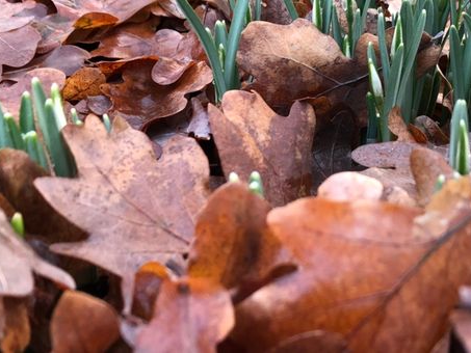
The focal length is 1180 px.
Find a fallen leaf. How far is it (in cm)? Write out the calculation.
Pixel: (128, 196)
Endpoints: (36, 180), (197, 213)
Span in the image = sqrt((197 - 36)^2 + (213 - 180)^2) = 164 px
True span: about 6.5 cm
Depth = focal length * true span / span in the image = 1180 * 6.5 / 164 = 46.8 cm
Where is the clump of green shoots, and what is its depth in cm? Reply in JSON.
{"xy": [29, 129], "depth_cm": 51.2}
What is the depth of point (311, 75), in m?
0.612
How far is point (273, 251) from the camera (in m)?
0.428
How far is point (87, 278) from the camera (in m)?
0.468
